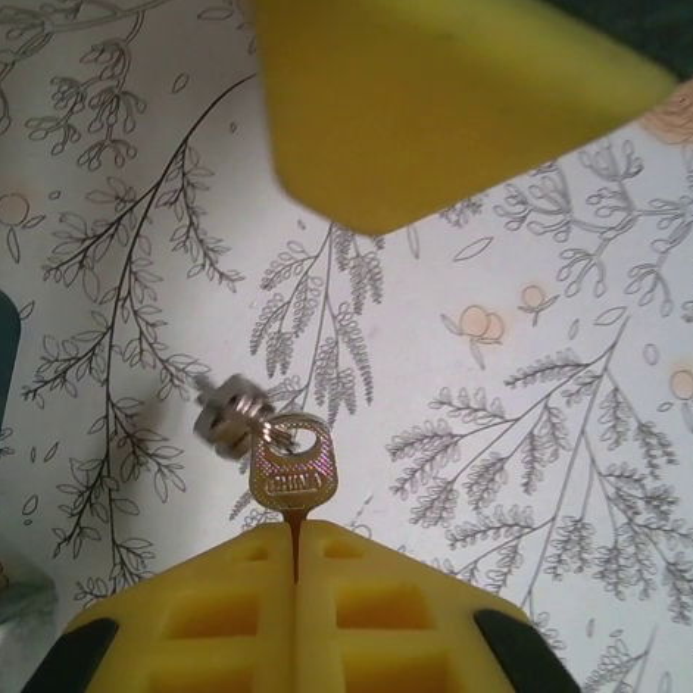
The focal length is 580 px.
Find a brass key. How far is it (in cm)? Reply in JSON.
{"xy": [290, 483], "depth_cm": 10.1}
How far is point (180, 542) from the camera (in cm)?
14.9
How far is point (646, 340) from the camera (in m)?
0.174
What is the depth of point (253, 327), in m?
0.158
